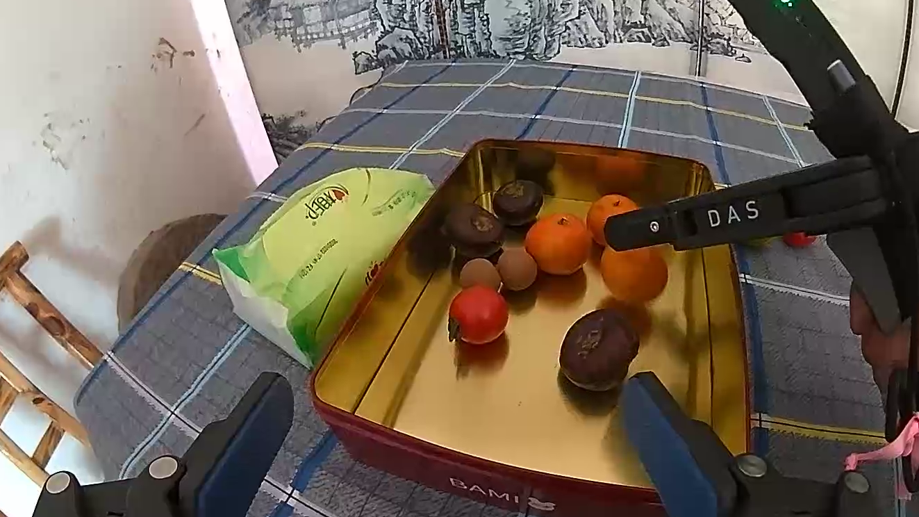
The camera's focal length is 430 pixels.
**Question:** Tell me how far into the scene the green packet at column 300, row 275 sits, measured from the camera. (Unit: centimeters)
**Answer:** 21.7cm.

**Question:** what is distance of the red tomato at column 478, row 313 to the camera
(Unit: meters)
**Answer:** 0.217m.

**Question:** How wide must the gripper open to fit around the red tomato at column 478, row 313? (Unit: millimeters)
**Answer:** 31mm.

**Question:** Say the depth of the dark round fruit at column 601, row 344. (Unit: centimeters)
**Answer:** 19.0cm.

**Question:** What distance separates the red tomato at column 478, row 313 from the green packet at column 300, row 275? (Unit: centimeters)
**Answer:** 9.6cm.

